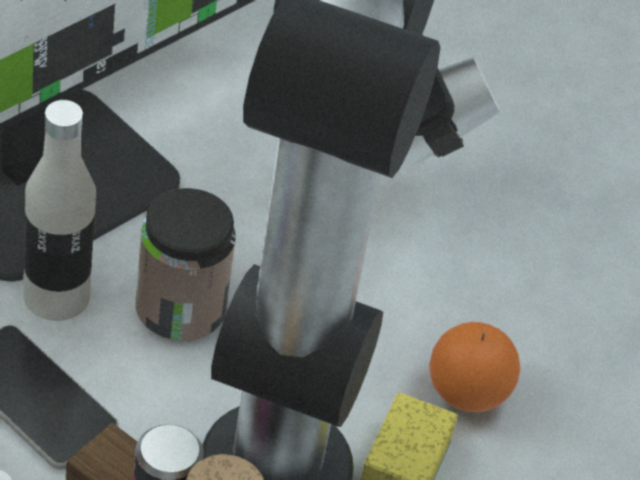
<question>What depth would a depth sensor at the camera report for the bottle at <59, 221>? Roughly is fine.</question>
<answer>1.8 metres.</answer>
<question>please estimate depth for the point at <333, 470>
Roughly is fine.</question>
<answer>1.7 metres.</answer>
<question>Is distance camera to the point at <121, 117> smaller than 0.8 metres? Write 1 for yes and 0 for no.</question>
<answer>0</answer>
